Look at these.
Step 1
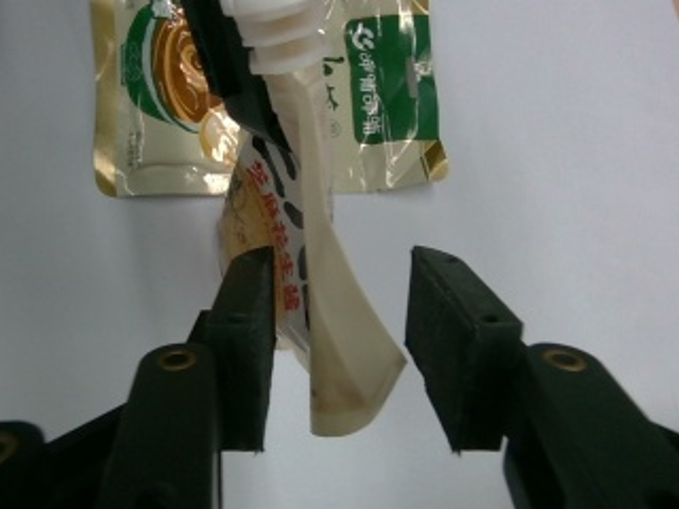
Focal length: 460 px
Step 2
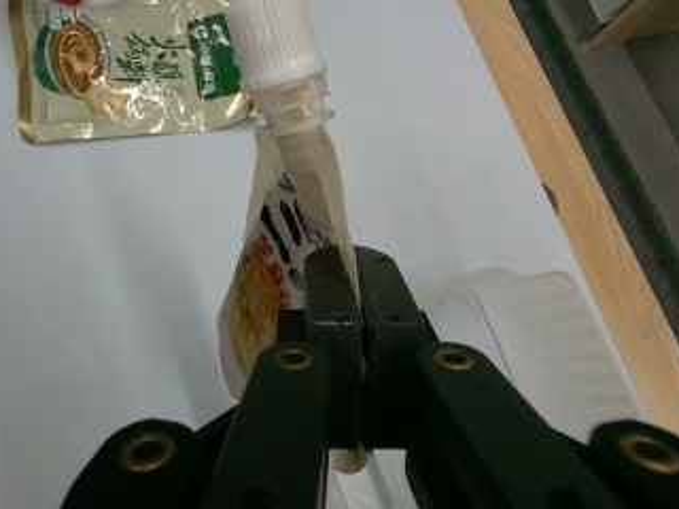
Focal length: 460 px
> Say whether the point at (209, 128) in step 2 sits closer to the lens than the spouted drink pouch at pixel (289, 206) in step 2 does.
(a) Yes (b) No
b
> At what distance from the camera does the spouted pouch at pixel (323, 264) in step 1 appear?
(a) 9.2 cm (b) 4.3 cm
a
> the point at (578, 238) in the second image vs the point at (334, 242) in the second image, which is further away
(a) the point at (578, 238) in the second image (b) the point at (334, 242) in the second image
a
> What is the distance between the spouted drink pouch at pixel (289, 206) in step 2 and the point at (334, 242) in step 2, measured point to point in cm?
2.2 cm
